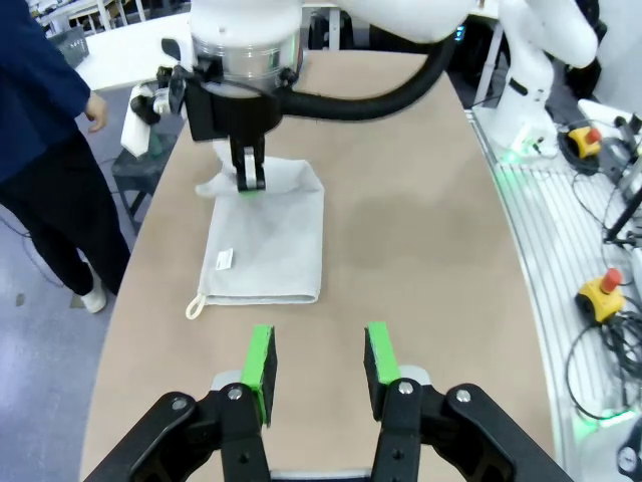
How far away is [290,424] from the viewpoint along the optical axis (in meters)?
0.380

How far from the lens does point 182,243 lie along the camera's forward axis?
52.8cm

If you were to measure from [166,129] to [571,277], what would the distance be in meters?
2.293

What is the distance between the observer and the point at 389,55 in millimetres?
864

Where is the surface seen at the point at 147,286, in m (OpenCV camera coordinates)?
(-0.249, 0.057, 0.486)

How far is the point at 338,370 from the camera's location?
1.369ft

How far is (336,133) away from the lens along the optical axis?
666mm

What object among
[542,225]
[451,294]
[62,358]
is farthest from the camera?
[62,358]

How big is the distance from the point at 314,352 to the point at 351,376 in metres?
0.053

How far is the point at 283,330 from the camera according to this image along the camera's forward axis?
447 mm

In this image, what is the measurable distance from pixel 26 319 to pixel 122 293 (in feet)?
4.947

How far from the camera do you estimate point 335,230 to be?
0.535m

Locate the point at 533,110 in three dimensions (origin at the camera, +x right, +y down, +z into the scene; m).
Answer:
(0.524, -0.335, 0.749)

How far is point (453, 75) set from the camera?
7.889 ft

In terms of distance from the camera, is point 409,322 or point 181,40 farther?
point 409,322

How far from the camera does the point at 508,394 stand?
1.271 ft

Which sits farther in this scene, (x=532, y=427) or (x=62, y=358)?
(x=62, y=358)

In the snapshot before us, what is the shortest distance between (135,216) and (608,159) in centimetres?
192.9

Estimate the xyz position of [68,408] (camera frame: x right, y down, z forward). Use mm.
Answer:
(-1048, 670, 1154)

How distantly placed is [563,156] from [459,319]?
72.4cm

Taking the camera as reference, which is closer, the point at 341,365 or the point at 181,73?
the point at 181,73

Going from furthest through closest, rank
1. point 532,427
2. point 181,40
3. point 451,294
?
point 451,294 → point 532,427 → point 181,40

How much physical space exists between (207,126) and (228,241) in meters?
0.247
